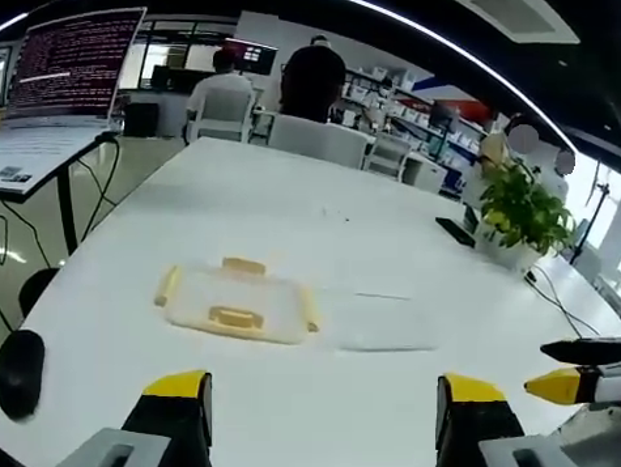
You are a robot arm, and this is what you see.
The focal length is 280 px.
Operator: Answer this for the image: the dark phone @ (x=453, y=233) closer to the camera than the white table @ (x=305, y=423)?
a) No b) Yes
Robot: a
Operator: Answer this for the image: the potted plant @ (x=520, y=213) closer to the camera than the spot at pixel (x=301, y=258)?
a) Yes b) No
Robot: b
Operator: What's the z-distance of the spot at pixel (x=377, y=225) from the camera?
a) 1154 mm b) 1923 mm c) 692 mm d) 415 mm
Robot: c
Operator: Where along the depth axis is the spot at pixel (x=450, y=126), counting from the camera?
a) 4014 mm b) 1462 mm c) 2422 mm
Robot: a
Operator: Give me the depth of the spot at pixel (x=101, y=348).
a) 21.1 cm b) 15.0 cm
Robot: a
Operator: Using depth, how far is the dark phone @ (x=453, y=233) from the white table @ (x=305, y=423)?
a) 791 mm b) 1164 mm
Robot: a
